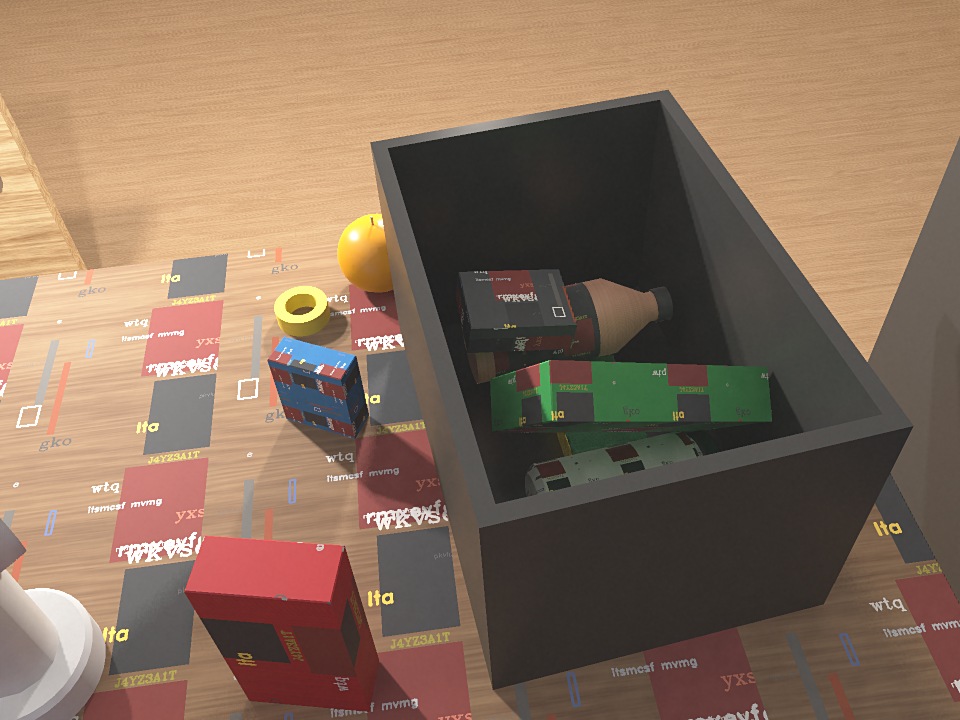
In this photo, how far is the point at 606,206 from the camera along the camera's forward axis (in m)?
0.835

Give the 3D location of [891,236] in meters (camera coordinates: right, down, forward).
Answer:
(1.039, -0.312, 2.272)

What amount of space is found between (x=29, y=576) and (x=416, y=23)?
2.753m

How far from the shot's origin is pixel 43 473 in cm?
80.1

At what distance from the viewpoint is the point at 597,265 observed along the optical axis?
0.887 metres

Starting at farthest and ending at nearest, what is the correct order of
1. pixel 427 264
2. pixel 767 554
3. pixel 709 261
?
pixel 427 264 → pixel 709 261 → pixel 767 554

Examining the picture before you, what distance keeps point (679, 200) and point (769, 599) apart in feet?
1.091

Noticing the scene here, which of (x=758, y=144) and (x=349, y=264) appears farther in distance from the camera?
(x=758, y=144)

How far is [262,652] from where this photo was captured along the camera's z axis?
0.586 meters

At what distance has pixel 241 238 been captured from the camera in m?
2.383

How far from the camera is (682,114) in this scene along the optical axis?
0.747 metres

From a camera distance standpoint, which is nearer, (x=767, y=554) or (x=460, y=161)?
(x=767, y=554)

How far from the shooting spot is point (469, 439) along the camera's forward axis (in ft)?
1.738

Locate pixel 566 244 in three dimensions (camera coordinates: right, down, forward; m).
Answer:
(0.082, -0.110, 0.857)

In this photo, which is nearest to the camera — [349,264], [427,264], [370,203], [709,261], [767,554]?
[767,554]

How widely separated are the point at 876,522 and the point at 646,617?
23.6 centimetres

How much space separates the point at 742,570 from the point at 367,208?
1.979 metres

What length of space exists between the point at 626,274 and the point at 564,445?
22.2cm

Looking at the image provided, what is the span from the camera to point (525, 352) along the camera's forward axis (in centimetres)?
75.9

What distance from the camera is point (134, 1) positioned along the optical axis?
10.955 feet

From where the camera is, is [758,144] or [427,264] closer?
[427,264]

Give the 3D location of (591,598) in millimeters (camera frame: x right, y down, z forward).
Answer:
(72, 155, 583)

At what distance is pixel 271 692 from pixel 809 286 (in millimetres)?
467
